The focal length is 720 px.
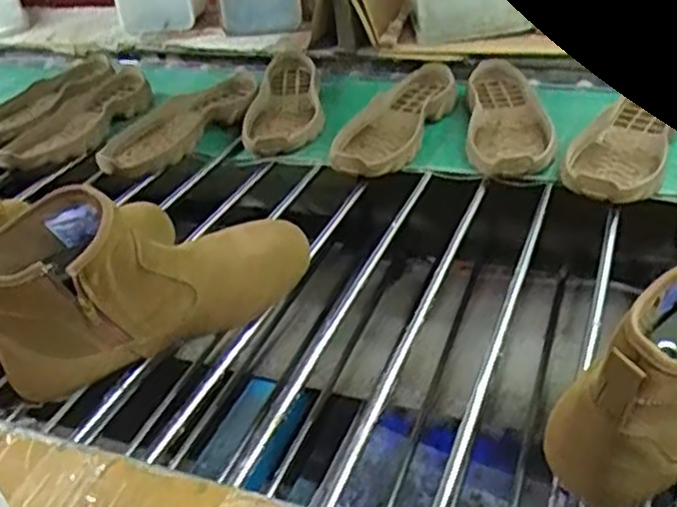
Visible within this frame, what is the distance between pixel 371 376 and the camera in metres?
1.056

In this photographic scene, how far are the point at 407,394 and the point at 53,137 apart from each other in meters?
0.620

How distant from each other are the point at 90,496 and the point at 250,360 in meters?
0.607

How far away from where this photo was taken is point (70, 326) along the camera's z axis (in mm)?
548

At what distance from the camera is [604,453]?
42.5 cm

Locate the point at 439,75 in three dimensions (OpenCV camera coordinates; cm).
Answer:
(14.1, -24.8, 100.3)

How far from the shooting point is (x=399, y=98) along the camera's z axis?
0.996 meters

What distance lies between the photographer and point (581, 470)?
447 mm

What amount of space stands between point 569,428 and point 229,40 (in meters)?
0.996

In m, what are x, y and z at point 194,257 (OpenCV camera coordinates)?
(-0.123, 0.004, 0.615)

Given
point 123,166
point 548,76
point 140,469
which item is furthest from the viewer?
point 548,76

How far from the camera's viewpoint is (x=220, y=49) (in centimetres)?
126.2

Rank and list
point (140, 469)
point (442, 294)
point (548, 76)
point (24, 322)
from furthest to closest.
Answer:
point (442, 294) → point (548, 76) → point (24, 322) → point (140, 469)

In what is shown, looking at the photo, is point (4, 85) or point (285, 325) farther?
point (4, 85)

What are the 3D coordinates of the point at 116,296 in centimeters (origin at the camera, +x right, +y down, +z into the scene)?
(-17.0, 3.3, 55.1)

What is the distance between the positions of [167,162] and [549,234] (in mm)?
708

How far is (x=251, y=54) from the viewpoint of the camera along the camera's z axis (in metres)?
1.245

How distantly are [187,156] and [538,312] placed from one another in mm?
571

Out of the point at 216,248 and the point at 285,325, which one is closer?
the point at 216,248

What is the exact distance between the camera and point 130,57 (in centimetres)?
133.8

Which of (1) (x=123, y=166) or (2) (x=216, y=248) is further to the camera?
(1) (x=123, y=166)

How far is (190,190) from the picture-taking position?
90.4 cm

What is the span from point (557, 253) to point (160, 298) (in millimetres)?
914
